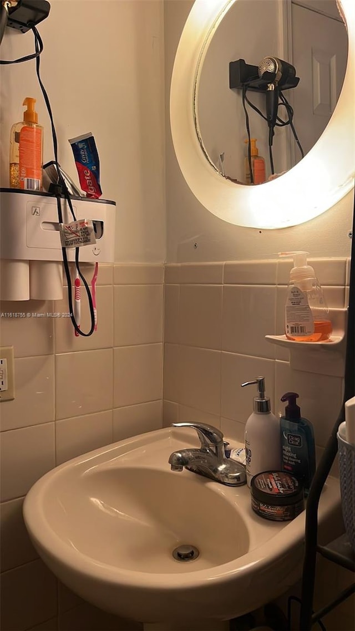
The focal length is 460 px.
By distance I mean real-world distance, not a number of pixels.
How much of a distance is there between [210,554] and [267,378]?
379 millimetres

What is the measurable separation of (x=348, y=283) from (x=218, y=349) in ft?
1.25

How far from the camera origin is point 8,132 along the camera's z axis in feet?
3.30

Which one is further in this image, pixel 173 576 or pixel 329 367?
pixel 329 367

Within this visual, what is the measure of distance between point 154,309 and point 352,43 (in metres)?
0.75

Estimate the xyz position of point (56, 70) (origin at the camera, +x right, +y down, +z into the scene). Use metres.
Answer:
(-0.28, -0.58, 1.08)

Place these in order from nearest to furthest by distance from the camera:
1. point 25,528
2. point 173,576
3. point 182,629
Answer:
point 173,576 < point 182,629 < point 25,528

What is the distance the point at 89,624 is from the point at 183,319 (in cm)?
81

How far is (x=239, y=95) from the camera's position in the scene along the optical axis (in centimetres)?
106

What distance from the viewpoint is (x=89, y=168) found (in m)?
1.07

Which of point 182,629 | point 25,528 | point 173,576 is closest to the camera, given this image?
point 173,576

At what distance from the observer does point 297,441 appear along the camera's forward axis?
0.87m

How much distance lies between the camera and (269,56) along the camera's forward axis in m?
0.99

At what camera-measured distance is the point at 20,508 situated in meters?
1.06

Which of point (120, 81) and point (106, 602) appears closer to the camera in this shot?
point (106, 602)

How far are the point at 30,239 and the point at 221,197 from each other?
446 mm

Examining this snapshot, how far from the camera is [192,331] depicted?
3.96 ft

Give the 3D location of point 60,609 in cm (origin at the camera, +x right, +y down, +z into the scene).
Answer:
(-28, 71, 112)

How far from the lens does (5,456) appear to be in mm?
1032

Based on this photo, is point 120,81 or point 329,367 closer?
point 329,367

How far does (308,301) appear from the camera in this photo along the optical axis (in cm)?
87

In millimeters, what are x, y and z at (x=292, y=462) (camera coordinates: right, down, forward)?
(218, 279, 878)

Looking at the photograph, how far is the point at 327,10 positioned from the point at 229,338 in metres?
0.69
